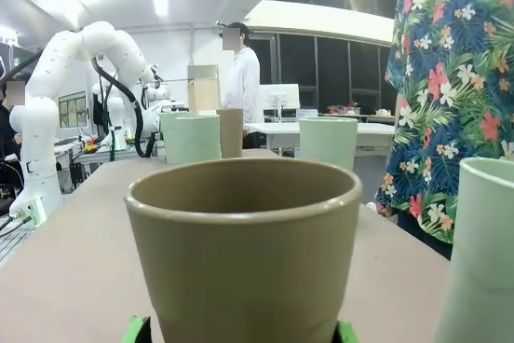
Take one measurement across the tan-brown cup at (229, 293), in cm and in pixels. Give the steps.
True size ≈ 6.2 cm
Edges: (149, 291), (342, 298)
Size in pixels = √((342 - 149)² + (298 - 291)²) = 193 px
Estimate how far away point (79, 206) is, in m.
0.667
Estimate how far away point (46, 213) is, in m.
0.947
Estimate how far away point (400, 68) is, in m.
0.747
